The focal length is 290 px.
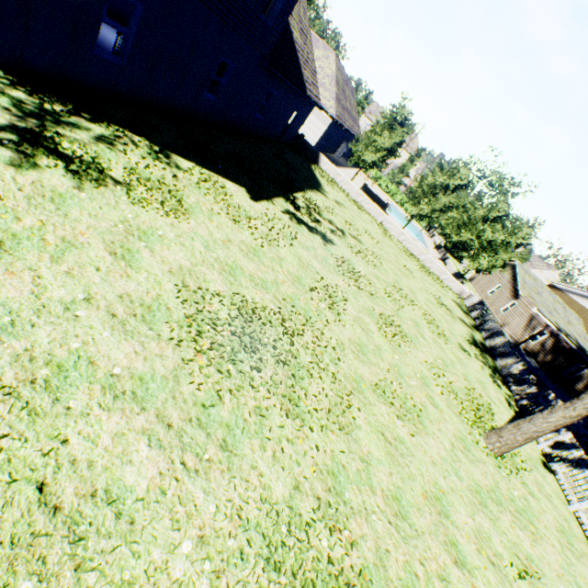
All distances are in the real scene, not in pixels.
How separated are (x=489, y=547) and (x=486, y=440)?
3790mm

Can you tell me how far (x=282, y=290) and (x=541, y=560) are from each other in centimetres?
879

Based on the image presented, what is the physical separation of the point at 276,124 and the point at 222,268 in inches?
651

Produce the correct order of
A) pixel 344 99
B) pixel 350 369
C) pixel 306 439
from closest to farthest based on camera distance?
pixel 306 439 < pixel 350 369 < pixel 344 99

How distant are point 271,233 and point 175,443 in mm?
7038

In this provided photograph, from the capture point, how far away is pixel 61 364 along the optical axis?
3.41m

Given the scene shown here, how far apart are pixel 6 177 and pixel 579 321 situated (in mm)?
47948

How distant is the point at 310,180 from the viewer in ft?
63.1

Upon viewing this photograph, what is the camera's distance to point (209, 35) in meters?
10.2

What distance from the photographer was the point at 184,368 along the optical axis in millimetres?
4355

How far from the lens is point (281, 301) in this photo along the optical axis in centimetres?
728

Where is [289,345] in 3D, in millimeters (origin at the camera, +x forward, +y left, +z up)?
(6312, 89, -1115)

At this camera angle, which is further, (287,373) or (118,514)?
(287,373)

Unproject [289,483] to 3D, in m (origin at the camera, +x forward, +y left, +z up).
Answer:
(4.20, 0.06, -2.71)

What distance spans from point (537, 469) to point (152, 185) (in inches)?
604

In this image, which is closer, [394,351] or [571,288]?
[394,351]

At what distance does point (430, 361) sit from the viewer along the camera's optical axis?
1097cm

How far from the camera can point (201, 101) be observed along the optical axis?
40.1 feet

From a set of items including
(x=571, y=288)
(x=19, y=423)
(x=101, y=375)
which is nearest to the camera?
(x=19, y=423)

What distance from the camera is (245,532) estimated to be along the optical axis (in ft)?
11.3

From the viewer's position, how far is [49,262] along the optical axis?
13.6 feet

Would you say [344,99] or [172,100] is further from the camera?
[344,99]

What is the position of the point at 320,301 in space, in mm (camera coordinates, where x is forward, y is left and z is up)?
(8570, -763, -228)
